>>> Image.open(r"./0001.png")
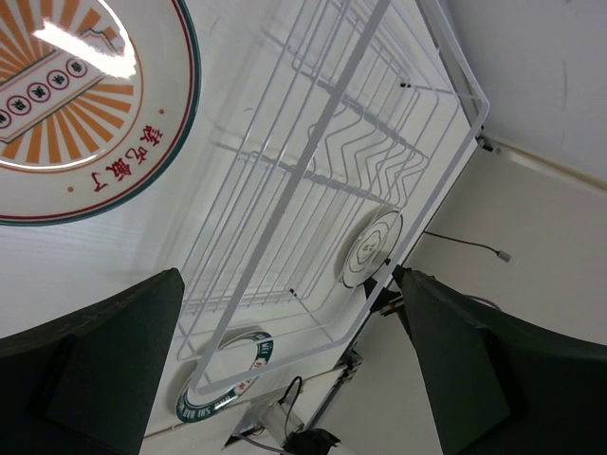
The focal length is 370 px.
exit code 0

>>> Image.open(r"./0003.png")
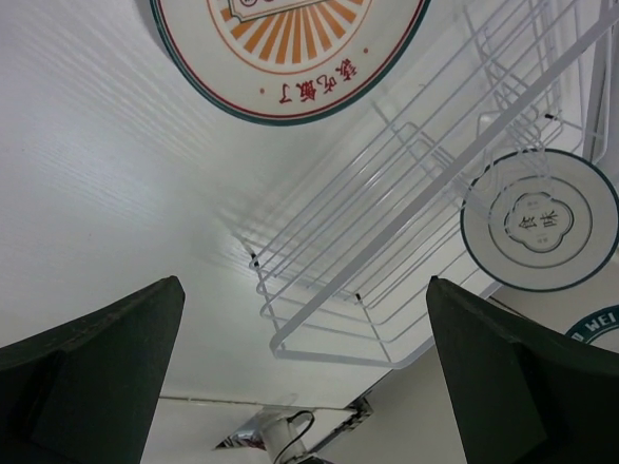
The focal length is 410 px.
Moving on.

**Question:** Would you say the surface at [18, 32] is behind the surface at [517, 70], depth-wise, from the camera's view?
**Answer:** no

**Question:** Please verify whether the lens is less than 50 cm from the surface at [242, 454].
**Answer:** no

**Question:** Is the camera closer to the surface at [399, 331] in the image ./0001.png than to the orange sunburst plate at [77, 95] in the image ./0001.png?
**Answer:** no

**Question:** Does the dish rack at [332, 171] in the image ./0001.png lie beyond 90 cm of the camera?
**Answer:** no

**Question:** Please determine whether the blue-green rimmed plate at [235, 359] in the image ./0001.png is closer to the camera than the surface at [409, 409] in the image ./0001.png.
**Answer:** yes

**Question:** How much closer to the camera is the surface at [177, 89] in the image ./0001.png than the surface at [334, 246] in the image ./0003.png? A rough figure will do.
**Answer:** 21 cm

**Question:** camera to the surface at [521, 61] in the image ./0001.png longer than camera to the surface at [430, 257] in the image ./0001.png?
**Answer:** no

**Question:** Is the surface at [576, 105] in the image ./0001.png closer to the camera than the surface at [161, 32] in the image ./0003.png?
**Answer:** no

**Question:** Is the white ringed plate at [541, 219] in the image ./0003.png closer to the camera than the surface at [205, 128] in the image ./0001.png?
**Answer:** no

